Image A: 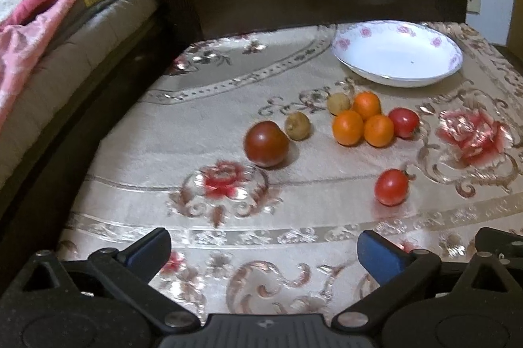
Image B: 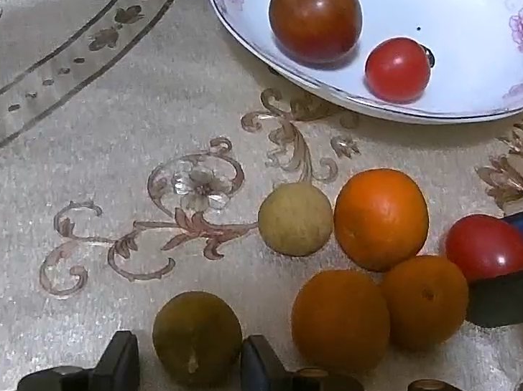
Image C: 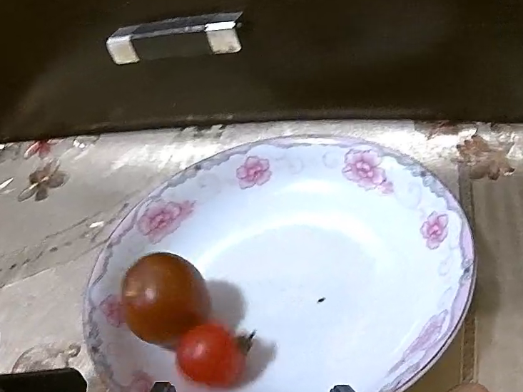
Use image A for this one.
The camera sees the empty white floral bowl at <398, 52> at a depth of 37.1 cm.
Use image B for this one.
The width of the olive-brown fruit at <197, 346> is 2.6 cm.
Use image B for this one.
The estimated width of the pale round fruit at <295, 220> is 2.5 cm.
